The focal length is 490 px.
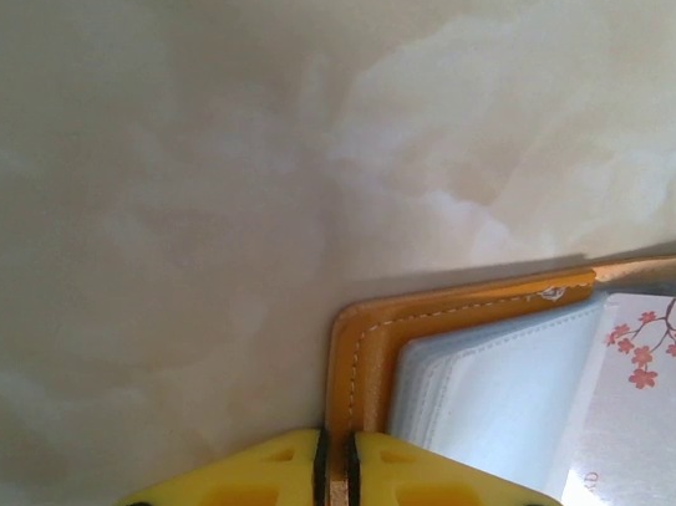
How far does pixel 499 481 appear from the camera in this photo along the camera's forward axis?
0.069 m

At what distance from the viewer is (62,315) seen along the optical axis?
6.3 centimetres

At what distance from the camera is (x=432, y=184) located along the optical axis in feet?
0.258

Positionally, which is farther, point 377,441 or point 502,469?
point 502,469

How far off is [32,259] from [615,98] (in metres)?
0.095

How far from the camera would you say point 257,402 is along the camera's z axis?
0.082 metres

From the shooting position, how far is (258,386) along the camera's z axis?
8.0cm

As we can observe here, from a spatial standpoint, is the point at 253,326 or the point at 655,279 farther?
the point at 655,279

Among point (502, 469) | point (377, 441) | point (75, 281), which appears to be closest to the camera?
point (75, 281)

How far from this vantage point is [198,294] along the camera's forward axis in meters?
0.070

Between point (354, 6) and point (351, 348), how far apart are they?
0.167ft

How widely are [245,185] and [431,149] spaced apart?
29mm

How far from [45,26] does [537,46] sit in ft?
0.218

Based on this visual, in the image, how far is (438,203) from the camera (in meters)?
0.081

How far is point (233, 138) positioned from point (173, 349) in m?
0.032

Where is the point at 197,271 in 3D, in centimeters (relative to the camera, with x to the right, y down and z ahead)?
(-2.0, 0.3, 6.8)

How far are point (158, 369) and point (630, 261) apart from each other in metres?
0.098

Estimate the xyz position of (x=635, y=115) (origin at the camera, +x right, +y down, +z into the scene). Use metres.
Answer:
(0.055, -0.025, 0.091)

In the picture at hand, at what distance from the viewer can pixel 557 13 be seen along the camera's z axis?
0.075 m

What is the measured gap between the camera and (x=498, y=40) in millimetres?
73

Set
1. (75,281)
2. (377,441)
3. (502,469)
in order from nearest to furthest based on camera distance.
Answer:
(75,281) < (377,441) < (502,469)

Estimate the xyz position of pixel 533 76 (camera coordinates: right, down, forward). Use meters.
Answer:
(0.031, -0.028, 0.078)
